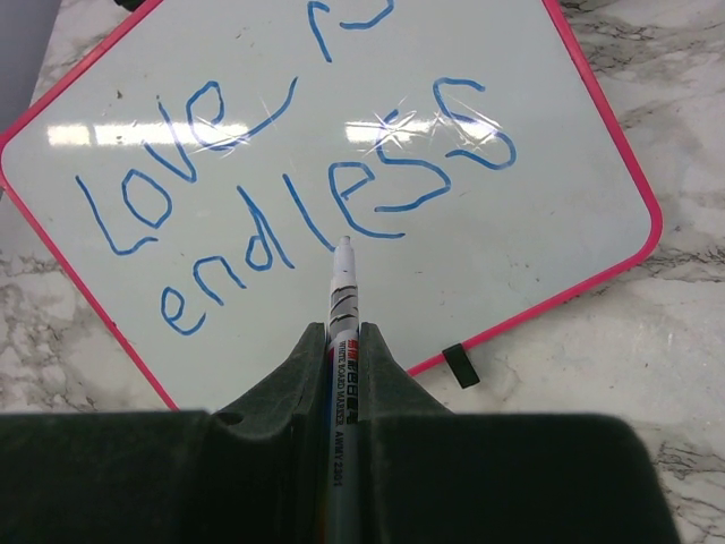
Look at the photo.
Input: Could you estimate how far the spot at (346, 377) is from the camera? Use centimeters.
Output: About 11.1 cm
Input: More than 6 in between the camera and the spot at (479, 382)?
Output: Yes
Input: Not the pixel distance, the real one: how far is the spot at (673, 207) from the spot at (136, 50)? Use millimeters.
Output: About 344 mm
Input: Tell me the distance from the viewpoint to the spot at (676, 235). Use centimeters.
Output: About 27.4 cm
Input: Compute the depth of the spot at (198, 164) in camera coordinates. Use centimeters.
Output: About 27.7 cm
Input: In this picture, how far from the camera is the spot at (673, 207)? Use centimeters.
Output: About 27.7 cm
